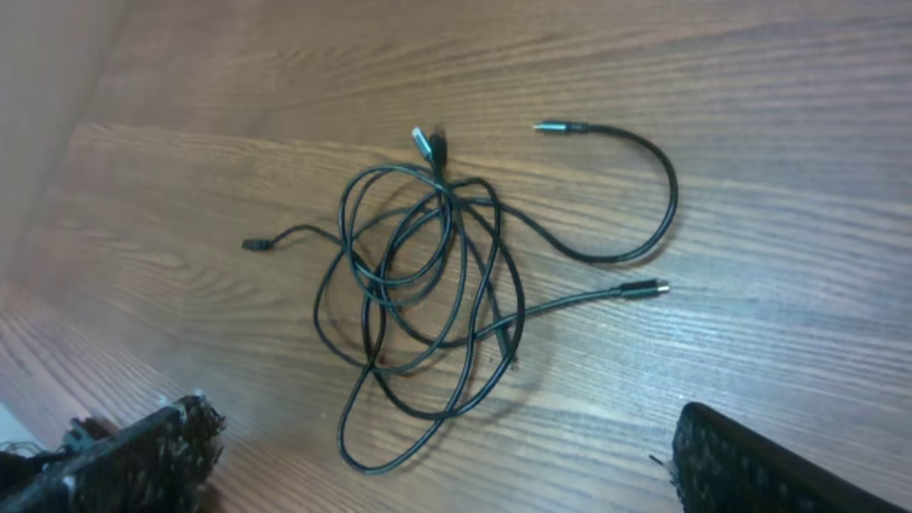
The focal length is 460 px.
[request] What planar nudge makes the fingers point straight at the thin pin plug located at (552, 127)?
1: 7.7cm left, 1.0cm up
2: 7.7cm right, 1.0cm up
[reply] 2
[request] L/R offset to the small plug located at (254, 244) from the tips?
1: 20.8cm right
2: 20.8cm left
[reply] 2
[request] Distance from the jaw tips to the small plug located at (254, 244) along the approach axis?
1: 105.6cm
2: 36.7cm
3: 52.2cm
4: 74.3cm
[reply] 2
[request] If the hand keeps moving straight where it points, how far until the fingertips are level with the thin pin plug located at (552, 127)?
1: 30.3cm
2: 12.9cm
3: 8.4cm
4: 19.8cm
[reply] 1
